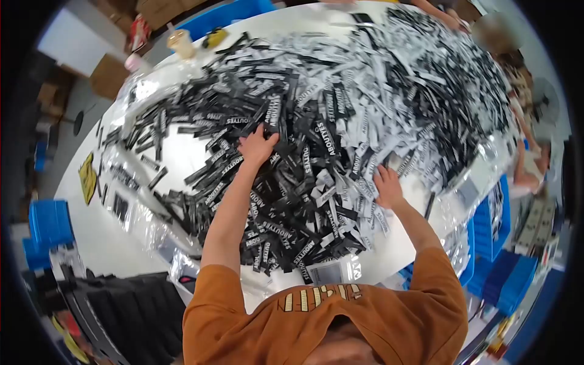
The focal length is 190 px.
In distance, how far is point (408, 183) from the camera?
56.1 cm

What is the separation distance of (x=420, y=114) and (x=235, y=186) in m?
0.63

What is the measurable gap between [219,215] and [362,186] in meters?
0.38

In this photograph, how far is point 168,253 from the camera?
1.572 feet

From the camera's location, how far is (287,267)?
49.4 centimetres

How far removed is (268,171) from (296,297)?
0.32m

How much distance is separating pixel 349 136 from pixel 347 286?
36.0 cm

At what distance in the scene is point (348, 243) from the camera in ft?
1.72

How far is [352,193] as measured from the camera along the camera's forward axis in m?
0.50

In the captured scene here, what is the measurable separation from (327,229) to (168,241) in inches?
19.72

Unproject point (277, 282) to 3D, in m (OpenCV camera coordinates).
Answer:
(-0.045, 0.315, 0.527)

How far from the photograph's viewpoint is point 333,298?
9.61 inches

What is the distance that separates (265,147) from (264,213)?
0.567ft

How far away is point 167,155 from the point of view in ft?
1.84

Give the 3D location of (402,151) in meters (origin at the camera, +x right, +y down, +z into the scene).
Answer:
(0.361, -0.101, 0.529)

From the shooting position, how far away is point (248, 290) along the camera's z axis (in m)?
0.51

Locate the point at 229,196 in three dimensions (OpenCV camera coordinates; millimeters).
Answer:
(-127, 29, 370)

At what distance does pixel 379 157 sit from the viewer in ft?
1.72
